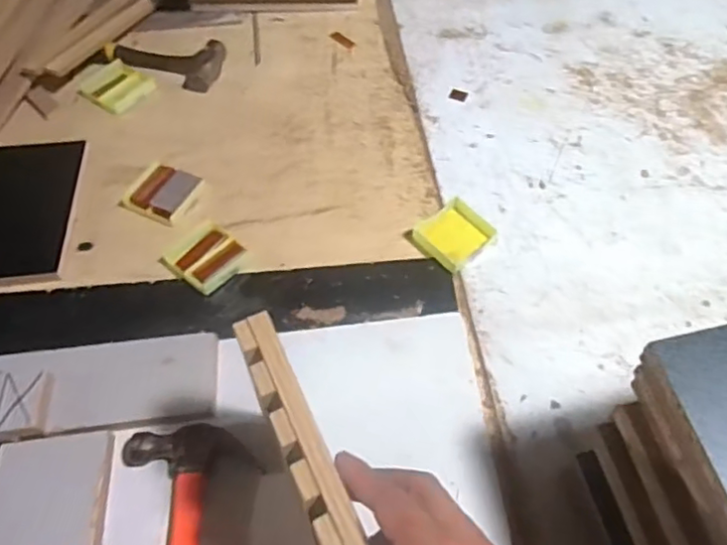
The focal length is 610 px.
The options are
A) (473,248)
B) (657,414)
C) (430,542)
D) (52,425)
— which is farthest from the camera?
(473,248)

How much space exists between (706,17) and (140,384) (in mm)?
871

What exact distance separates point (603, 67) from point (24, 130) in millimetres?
724

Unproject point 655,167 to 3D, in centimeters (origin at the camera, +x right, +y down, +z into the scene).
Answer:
(34.4, -12.4, 68.7)

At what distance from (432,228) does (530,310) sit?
0.435 ft

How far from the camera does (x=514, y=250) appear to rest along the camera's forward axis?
0.635m

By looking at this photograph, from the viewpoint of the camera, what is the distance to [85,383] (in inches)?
21.28

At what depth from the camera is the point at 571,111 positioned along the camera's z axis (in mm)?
736

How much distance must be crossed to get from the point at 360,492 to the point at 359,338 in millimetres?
256

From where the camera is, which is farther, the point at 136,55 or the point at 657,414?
the point at 136,55

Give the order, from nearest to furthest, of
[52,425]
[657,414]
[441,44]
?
[657,414], [52,425], [441,44]

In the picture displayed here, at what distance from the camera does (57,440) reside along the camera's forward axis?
1.698 feet

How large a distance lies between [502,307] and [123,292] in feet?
1.226

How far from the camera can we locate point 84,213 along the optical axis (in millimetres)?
682

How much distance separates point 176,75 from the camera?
2.618 feet

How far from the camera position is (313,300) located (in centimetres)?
61.9

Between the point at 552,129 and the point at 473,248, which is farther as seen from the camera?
the point at 552,129

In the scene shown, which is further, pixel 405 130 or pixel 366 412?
pixel 405 130

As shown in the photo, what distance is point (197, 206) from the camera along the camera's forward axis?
26.64 inches

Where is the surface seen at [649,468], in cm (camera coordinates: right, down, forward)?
(18.4, 12.5, 38.7)

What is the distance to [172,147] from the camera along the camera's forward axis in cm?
73.0

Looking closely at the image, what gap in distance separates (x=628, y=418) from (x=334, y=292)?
313 mm

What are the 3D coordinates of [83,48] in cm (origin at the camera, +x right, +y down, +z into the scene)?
(-35.0, -28.5, 79.7)
